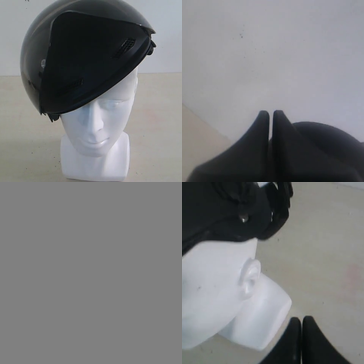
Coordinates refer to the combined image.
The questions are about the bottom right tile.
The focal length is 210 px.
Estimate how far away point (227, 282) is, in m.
0.22
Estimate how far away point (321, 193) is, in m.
0.62
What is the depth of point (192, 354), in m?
0.44
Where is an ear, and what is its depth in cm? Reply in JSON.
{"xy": [250, 275], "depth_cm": 23.9}
